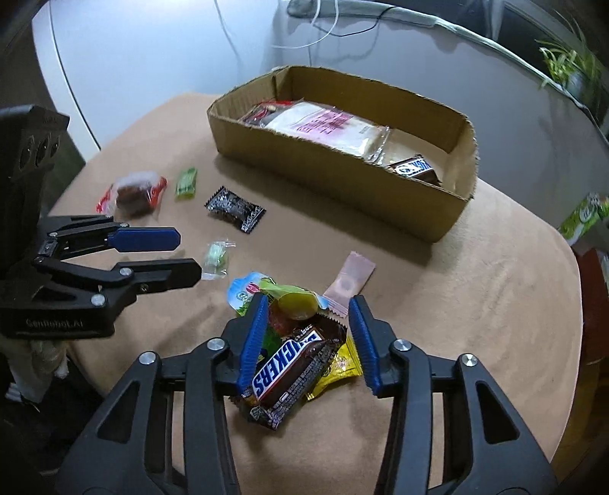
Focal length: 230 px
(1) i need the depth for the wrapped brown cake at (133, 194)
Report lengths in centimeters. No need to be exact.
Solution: The wrapped brown cake at (133, 194) lies at roughly 19cm from the camera.
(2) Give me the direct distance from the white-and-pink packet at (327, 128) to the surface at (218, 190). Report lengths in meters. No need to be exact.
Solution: The straight-line distance between the white-and-pink packet at (327, 128) and the surface at (218, 190) is 0.12m.
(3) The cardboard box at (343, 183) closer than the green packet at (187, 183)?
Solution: Yes.
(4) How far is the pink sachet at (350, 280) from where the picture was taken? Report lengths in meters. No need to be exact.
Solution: The pink sachet at (350, 280) lies at roughly 0.17m from the camera.
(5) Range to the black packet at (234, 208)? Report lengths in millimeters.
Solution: From the viewpoint of this photo, the black packet at (234, 208) is 197mm away.
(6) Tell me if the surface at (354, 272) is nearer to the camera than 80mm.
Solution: No.
